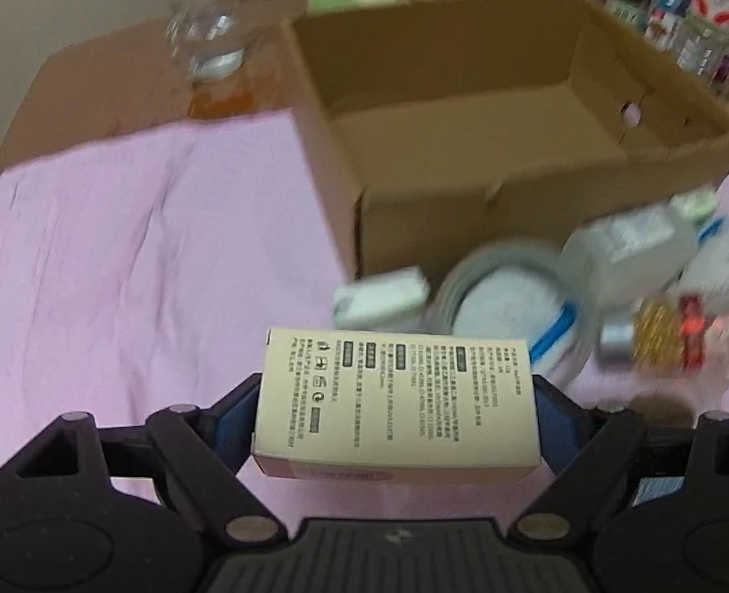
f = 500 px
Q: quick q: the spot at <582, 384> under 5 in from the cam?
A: No.
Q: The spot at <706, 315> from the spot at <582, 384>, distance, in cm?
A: About 8.5 cm.
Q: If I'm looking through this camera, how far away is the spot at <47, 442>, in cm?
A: About 8.0 cm.
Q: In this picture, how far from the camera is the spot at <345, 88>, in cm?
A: About 39.3 cm.
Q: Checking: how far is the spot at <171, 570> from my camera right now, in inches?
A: About 2.0 in.
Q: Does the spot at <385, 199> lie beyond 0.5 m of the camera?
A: No.
